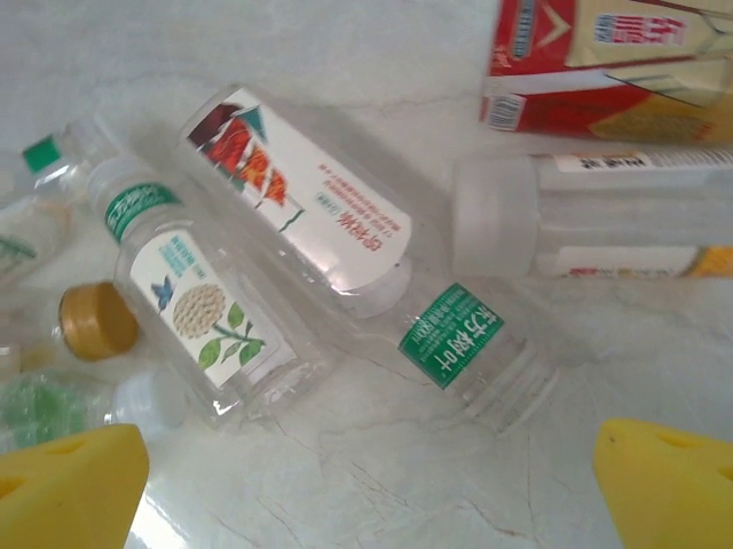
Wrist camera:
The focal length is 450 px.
(1) Figure out whether the gold cap at x=97, y=323 lies left or right of the hand.
Solution: left
(2) Looking at the fingertips, which is closer: the white cap at x=495, y=191 or the white-labelled bottle at x=645, y=216?
Solution: white cap
(3) Along the line the hand is pointing, how far ahead of the fingertips does the gold cap at x=97, y=323 lie (centimeters)? Leave out the unit.
Solution: 11
